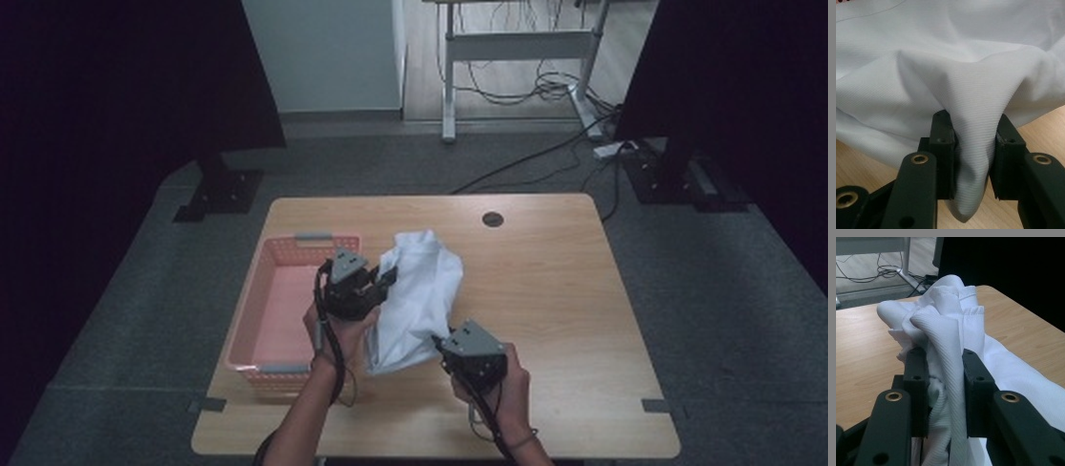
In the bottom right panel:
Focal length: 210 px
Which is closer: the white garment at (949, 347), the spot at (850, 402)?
The white garment at (949, 347) is in front.
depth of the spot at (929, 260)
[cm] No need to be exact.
The depth is 255 cm.
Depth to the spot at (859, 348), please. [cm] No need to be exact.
The camera is 35 cm from the spot at (859, 348).
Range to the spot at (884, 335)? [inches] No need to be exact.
About 15 in from the camera.
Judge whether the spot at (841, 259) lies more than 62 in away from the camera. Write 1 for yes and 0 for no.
1
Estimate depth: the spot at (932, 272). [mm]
I'd estimate 2262 mm.
